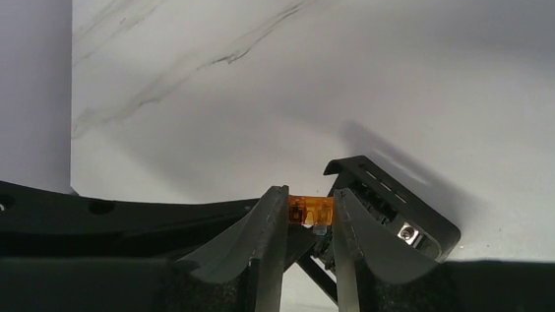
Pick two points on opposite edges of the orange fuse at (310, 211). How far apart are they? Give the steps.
Actual size ≈ 1.1 cm
Edge pixels: (310, 227), (311, 197)
Size in pixels = √((311 - 310)² + (227 - 197)²) = 30 px
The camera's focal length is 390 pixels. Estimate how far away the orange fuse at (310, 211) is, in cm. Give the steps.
Depth = focal length × actual size / size in pixels = 390 × 1.1 / 30 = 14.3 cm
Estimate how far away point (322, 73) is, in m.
0.289
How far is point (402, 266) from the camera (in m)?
0.074
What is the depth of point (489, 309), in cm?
3.1
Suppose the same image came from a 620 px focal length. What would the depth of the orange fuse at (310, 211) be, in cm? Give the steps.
Depth = focal length × actual size / size in pixels = 620 × 1.1 / 30 = 22.7 cm
